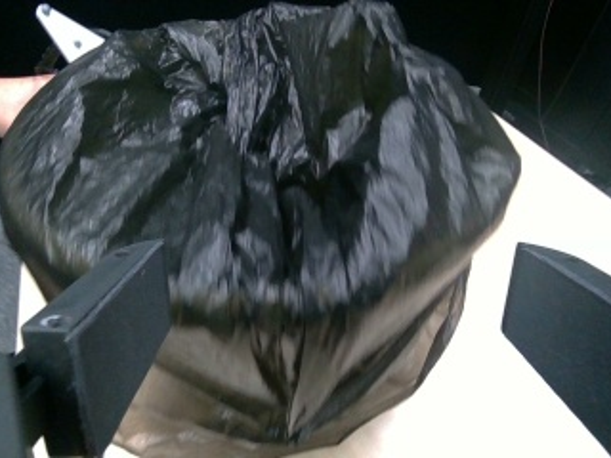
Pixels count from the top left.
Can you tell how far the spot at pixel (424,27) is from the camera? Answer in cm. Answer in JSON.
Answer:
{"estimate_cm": 136}
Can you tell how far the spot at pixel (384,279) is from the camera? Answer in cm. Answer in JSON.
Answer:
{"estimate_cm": 14}
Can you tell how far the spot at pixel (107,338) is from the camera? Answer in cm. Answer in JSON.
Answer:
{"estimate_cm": 7}
